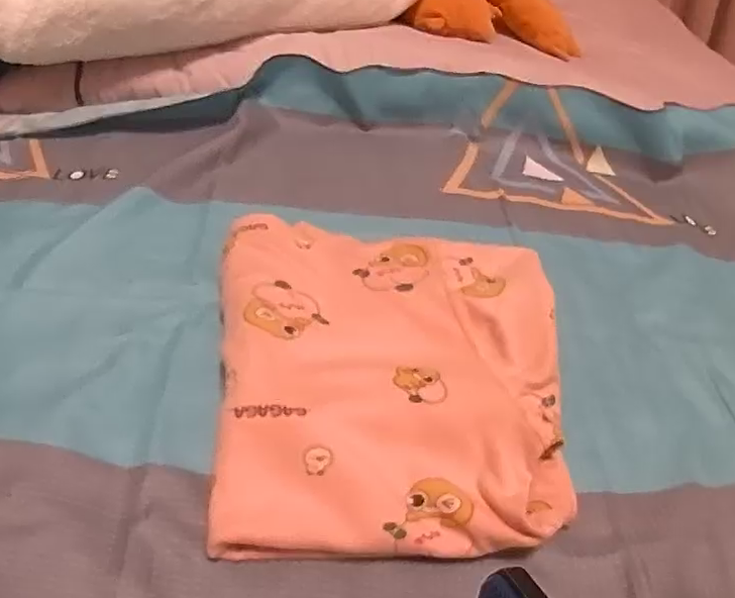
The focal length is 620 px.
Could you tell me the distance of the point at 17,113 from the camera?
1.861 feet

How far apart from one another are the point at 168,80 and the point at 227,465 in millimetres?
454

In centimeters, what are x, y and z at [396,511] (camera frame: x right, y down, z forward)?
(1.5, 9.2, 26.2)

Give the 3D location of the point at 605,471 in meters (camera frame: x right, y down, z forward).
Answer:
(0.138, 0.090, 0.325)

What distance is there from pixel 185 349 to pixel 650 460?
0.933ft

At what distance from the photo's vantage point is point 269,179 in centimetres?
51.0

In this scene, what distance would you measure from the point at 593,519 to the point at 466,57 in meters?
0.470

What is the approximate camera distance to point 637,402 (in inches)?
14.61

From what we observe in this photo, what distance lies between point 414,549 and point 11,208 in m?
0.407

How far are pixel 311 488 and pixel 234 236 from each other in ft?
0.623

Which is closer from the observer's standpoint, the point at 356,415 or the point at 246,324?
the point at 356,415

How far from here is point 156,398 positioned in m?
0.317

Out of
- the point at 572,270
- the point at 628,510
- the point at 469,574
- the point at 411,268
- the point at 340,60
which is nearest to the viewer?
the point at 469,574

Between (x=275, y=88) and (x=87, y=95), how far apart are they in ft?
0.647

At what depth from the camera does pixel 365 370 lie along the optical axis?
30.8 cm

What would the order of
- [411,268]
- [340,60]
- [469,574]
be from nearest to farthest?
[469,574] < [411,268] < [340,60]

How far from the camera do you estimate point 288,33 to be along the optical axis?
23.98 inches

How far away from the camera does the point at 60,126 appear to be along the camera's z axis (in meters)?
0.546

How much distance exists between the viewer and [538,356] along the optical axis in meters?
0.320

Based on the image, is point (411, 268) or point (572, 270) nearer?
point (411, 268)

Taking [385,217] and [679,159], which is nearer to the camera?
[385,217]

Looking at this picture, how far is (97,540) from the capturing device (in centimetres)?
24.5

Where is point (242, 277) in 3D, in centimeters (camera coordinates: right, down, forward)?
(-7.2, -1.3, 35.5)
